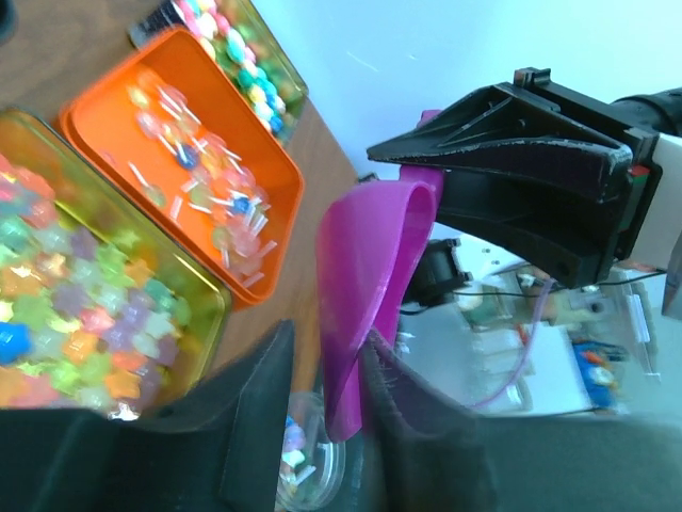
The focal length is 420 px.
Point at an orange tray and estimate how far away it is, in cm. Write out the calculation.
Location: (98, 123)
Opposite edges: (113, 70), (286, 246)
Span in pixels = √((286 − 113)² + (246 − 70)²) = 247 px
True span ≈ 18.3 cm
Distance from the camera = focal length × true span / span in pixels = 420 × 18.3 / 247 = 31.1 cm
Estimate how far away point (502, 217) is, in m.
0.216
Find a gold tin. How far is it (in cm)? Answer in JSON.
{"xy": [88, 202], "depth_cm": 25.5}
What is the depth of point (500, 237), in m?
0.220
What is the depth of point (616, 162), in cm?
15.8
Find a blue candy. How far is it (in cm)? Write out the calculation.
Location: (15, 341)
Opposite edges: (15, 323), (15, 360)
Span in pixels = 360 − 323 = 37 px
True span ≈ 1.9 cm
Distance from the camera = focal length × true span / span in pixels = 420 × 1.9 / 37 = 21.6 cm
